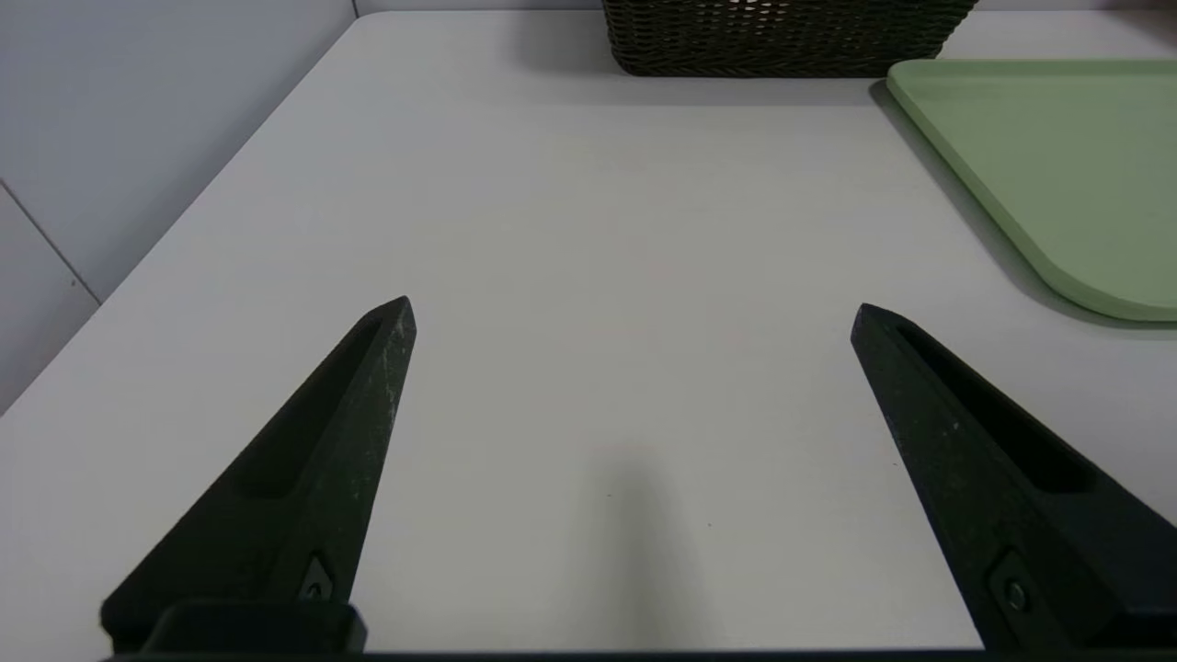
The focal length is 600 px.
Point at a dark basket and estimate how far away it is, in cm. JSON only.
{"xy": [676, 38], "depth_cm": 41.5}
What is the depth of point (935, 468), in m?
0.10
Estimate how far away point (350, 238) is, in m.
0.30
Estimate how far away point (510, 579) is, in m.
0.18
